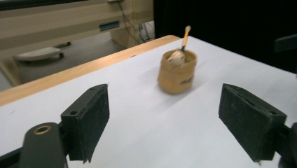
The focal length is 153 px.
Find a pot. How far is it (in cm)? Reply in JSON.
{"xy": [176, 73], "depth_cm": 31.0}
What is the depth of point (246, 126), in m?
0.08
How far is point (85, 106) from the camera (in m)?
0.07
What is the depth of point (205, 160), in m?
0.23
